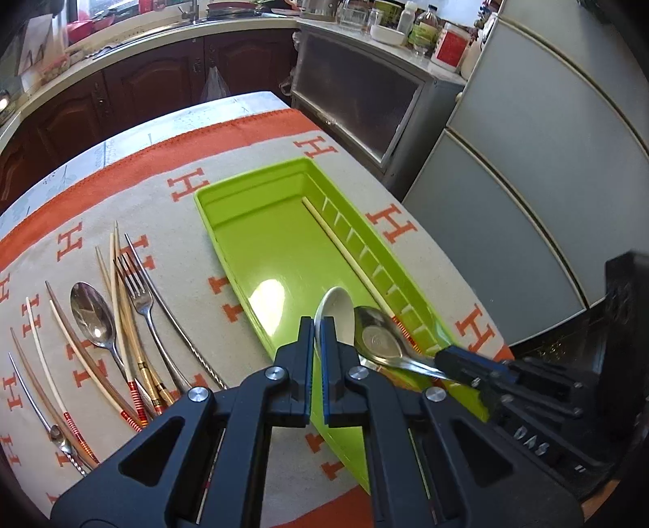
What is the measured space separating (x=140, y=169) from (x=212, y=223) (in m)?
0.160

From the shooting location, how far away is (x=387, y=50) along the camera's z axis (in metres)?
0.458

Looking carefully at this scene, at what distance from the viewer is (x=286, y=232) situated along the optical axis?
9.33 inches

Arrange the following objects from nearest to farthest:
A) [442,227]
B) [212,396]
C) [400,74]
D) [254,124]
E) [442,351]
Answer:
[212,396], [442,351], [254,124], [400,74], [442,227]

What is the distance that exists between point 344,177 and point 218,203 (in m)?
0.158

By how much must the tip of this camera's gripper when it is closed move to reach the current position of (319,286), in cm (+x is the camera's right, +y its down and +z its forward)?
(0.2, -0.8, 8.2)

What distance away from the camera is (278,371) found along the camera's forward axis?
77 millimetres

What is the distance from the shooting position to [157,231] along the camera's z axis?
0.703 feet

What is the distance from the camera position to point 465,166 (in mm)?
482

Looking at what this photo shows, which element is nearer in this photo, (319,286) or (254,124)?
(319,286)

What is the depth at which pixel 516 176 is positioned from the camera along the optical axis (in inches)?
14.97

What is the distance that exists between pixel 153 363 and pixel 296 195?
8.36 inches

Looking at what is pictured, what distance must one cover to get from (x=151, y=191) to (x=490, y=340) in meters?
0.414

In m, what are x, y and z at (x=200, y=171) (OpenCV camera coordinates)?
(-0.141, -0.100, 0.264)

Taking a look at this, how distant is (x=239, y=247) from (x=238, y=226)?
25mm

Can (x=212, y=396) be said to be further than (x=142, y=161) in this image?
No

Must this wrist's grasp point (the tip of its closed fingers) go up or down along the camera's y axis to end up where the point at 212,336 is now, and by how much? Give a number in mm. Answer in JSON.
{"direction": "down", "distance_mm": 29}

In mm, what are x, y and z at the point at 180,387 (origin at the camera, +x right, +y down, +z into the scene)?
(-105, 101, 150)

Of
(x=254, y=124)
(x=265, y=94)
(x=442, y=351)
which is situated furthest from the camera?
(x=265, y=94)

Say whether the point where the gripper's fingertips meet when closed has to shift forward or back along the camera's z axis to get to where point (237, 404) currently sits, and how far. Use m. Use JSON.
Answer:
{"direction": "back", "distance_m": 0.070}

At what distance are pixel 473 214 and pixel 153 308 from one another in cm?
63.2

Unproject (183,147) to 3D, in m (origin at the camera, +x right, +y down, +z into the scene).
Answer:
(-0.185, -0.148, 0.283)

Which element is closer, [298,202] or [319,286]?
[319,286]

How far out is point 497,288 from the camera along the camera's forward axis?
510mm

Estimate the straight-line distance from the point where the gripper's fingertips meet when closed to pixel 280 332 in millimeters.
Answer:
69

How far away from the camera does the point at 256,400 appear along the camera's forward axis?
64mm

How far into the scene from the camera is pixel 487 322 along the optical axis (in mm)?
222
